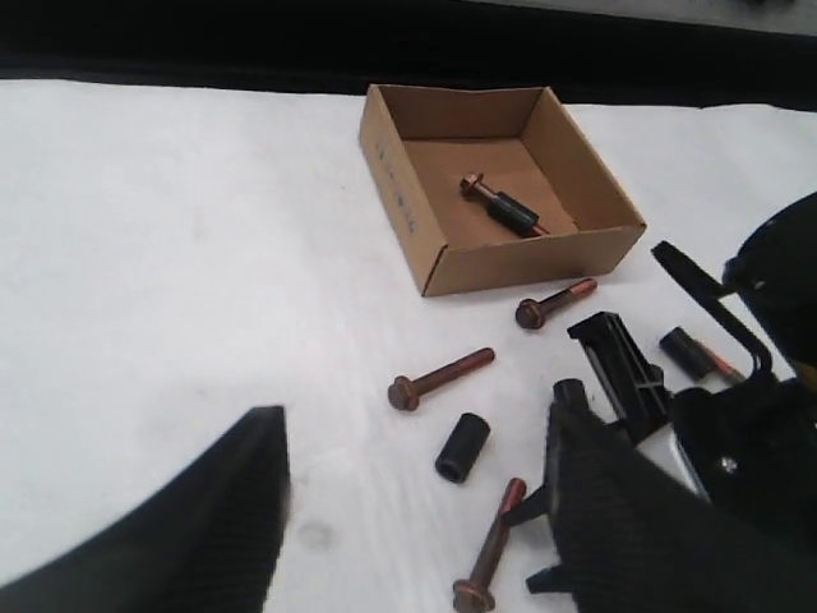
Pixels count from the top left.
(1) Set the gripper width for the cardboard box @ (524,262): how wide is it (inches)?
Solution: 6.3 in
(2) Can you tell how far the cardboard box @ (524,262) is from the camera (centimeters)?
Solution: Close to 40.4 cm.
